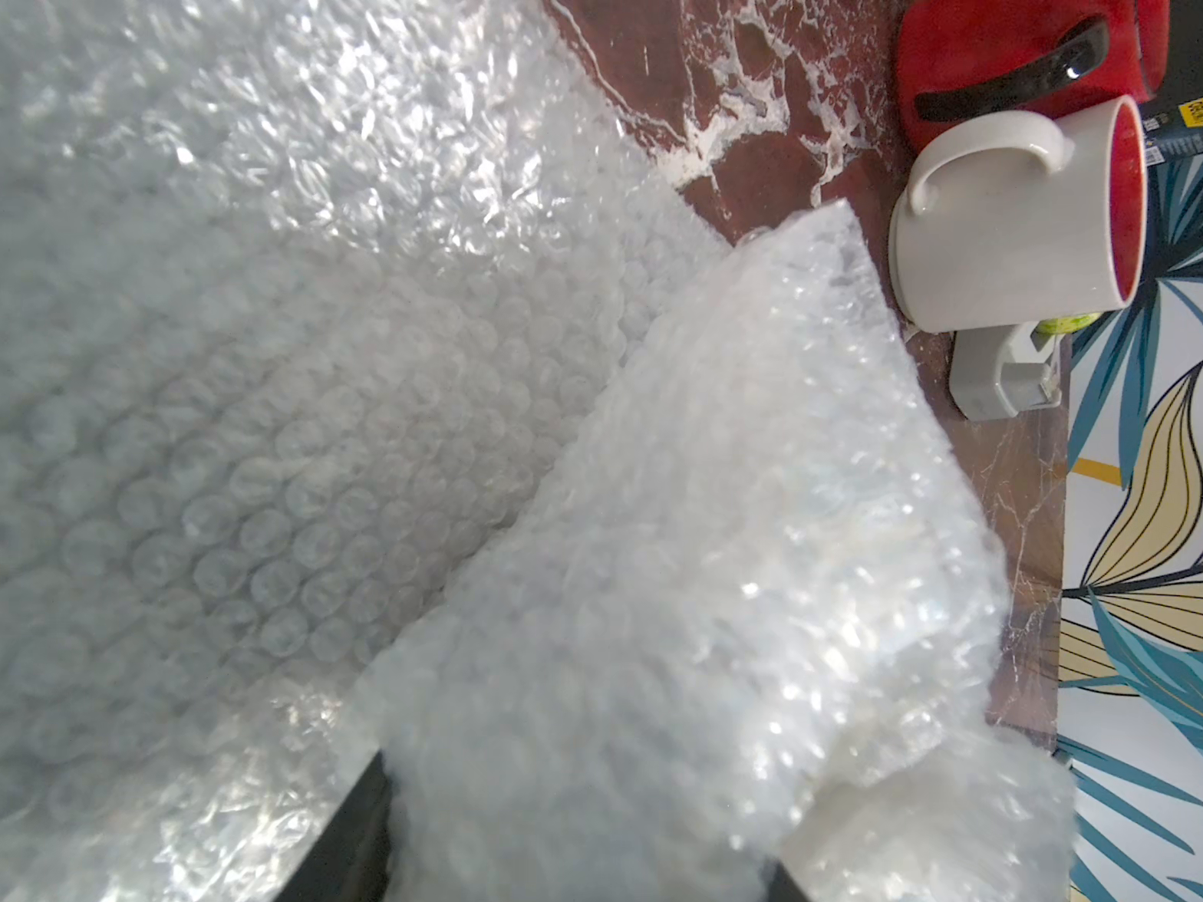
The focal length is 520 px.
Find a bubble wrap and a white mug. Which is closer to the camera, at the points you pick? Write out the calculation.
Bubble wrap: pixel (242, 273), depth ≈ 10.7 cm
White mug: pixel (1020, 212), depth ≈ 22.9 cm
Comparison: 10.7 < 22.9
Answer: bubble wrap
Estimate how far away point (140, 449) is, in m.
0.100
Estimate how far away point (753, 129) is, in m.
0.210
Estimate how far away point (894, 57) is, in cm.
27.4
